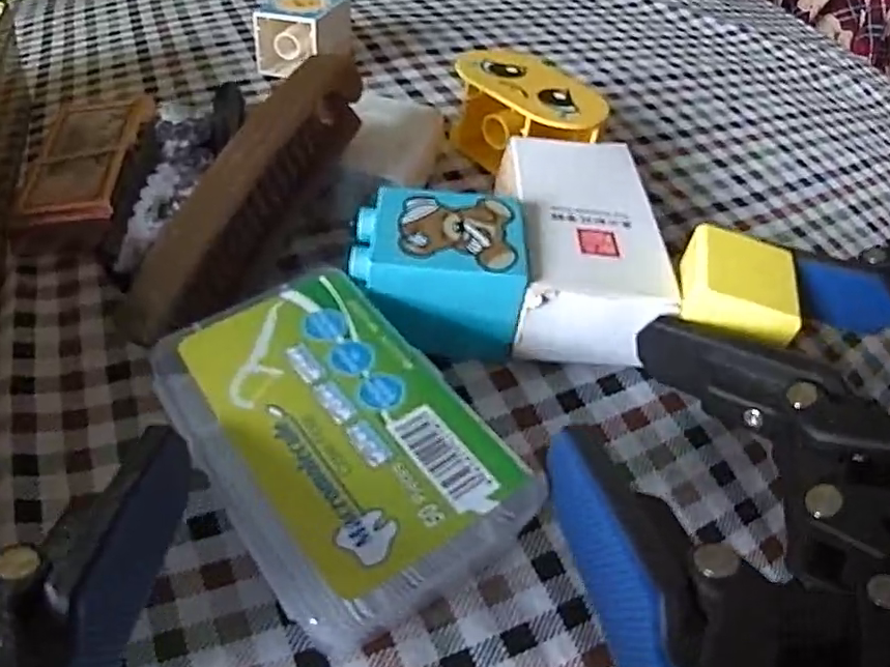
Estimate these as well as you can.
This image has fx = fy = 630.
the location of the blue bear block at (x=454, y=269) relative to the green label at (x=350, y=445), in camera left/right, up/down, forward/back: 2.3 cm right, 3.3 cm up and 3.1 cm forward
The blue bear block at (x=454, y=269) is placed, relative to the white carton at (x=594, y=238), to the left in this shot.
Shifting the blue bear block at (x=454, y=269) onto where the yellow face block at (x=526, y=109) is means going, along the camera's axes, 3.4 cm right, 5.5 cm up and 5.9 cm forward.
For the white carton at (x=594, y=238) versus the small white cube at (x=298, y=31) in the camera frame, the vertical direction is down.
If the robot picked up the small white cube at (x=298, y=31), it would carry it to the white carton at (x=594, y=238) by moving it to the right in the frame.
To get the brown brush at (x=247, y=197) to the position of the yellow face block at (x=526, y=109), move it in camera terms 8.4 cm right, 3.6 cm up and 4.8 cm forward.
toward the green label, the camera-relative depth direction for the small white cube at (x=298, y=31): closer
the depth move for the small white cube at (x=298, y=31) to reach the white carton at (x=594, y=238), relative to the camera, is closer
